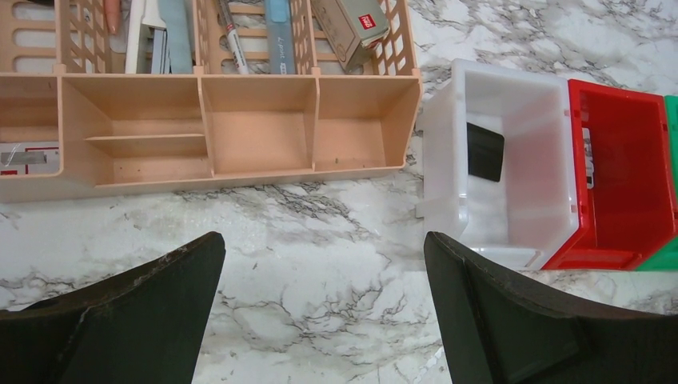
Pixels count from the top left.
Straight-line range from the fingertips to the white bin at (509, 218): 291 millimetres.
